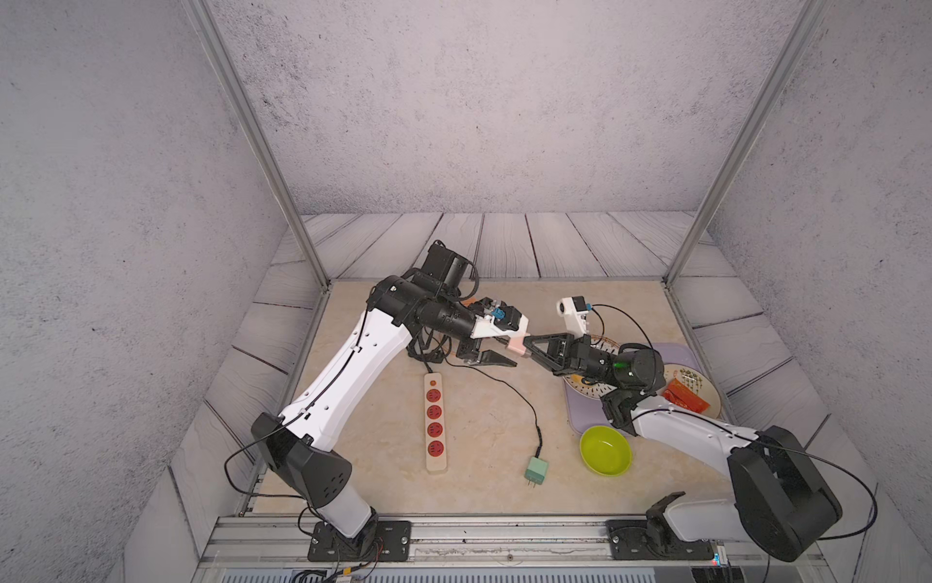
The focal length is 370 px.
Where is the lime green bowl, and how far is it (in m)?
(607, 452), 0.866 m
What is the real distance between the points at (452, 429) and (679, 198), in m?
0.893
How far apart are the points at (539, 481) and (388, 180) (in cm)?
84.7
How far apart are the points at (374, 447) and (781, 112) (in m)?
1.204
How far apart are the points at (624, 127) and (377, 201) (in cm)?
67.9
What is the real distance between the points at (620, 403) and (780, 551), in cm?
25.9
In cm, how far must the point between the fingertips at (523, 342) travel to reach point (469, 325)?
11.2
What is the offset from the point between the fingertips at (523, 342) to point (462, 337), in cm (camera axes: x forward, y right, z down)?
-4.6, -10.4, -1.2
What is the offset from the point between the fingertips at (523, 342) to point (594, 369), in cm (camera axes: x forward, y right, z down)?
0.0, 12.6, 4.8
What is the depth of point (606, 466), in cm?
82.9
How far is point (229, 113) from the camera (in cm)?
81.4
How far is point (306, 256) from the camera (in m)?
1.155
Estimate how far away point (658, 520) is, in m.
0.653
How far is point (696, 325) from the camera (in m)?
1.140
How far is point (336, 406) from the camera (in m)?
0.436
